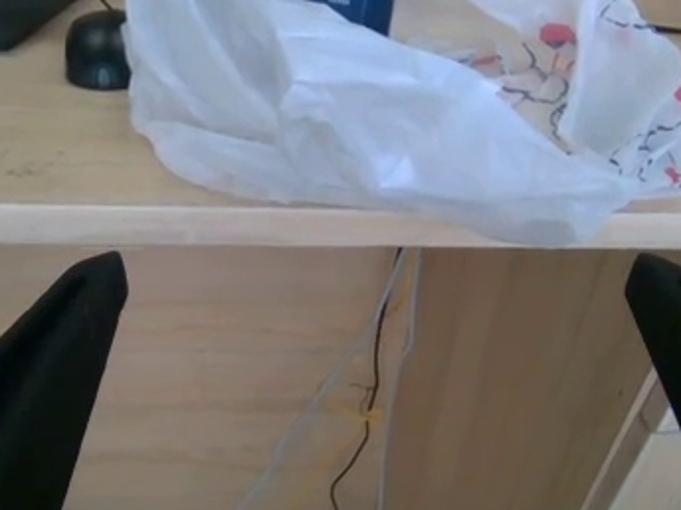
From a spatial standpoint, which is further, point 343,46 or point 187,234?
point 187,234

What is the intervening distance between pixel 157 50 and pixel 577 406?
0.37 m

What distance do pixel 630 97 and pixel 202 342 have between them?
0.71 m

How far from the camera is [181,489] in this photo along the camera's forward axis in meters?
1.10

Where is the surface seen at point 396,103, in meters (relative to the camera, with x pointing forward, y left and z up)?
(0.185, -0.015, 0.042)

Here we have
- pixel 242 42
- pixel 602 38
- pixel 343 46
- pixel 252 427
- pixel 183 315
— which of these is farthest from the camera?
pixel 252 427

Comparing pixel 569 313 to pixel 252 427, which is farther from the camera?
pixel 252 427

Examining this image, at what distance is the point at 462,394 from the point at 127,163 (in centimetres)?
49.9

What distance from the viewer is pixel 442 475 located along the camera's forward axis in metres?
0.77

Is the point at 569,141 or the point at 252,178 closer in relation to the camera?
the point at 252,178

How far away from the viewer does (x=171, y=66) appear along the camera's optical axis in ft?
0.98

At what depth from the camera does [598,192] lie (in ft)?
0.67

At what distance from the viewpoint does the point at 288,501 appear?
111.7 cm

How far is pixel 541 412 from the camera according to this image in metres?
0.52

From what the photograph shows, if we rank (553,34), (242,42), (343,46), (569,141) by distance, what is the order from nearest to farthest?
(343,46)
(242,42)
(569,141)
(553,34)

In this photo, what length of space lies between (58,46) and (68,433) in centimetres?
40.7

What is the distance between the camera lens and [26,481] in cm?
8.4

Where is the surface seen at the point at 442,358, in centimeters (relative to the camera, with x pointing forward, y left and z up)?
(76.7, -11.8, -12.5)

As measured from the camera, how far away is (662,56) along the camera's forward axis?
0.36 m

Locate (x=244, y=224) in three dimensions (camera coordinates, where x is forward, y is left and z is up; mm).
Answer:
(274, 42, 12)

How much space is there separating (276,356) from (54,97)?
0.63m

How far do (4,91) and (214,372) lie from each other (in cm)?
64.2

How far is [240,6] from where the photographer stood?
0.726 feet
